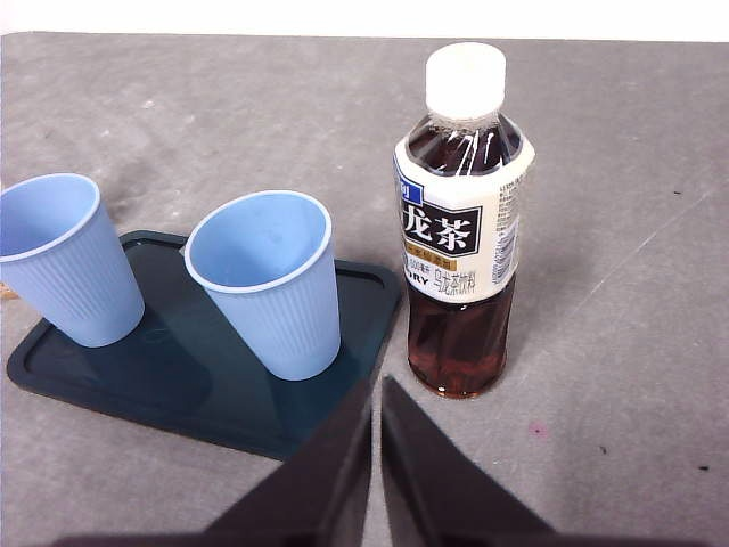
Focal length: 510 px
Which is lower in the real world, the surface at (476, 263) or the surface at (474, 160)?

the surface at (476, 263)

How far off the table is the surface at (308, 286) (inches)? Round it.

about 4 in

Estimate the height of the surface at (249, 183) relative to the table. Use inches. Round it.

about 0 in

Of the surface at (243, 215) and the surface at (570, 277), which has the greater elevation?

the surface at (243, 215)

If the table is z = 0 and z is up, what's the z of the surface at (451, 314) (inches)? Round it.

about 3 in

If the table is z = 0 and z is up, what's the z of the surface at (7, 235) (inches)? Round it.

about 3 in

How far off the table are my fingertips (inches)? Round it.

about 8 in

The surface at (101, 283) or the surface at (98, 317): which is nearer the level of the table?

the surface at (98, 317)

